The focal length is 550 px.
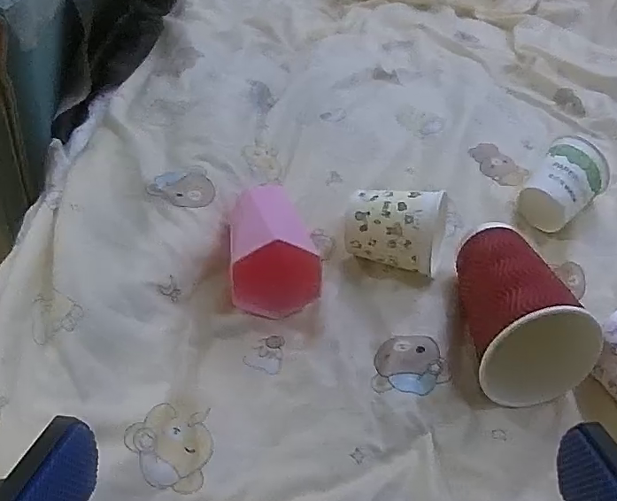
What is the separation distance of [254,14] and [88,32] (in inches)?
12.16

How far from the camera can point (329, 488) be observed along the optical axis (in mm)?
290

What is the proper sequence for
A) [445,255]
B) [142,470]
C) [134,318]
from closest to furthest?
1. [142,470]
2. [134,318]
3. [445,255]

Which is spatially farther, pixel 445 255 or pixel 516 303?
pixel 445 255

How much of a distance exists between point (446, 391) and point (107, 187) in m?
0.301

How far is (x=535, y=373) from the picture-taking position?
33.4 centimetres

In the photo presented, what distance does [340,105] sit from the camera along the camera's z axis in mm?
606

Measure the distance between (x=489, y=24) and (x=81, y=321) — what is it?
0.987 metres

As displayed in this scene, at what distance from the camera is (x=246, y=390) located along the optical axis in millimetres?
337

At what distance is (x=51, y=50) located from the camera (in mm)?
493

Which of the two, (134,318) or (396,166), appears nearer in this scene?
(134,318)

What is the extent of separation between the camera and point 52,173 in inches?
18.79

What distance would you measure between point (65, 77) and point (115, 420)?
0.421m

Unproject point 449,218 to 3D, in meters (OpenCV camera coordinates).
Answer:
(0.126, -0.030, 0.480)

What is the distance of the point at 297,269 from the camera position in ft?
1.205

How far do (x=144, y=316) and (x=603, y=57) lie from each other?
89.8cm

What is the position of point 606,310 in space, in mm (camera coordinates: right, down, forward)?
(244, 48, 397)

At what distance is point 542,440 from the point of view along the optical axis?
31.8 cm

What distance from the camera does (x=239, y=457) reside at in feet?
0.989

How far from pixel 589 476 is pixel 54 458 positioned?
0.333 feet

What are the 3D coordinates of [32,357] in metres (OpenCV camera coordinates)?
(-0.166, 0.063, 0.293)

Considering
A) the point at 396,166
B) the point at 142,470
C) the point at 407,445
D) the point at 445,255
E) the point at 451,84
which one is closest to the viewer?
the point at 142,470

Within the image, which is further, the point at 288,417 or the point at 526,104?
the point at 526,104
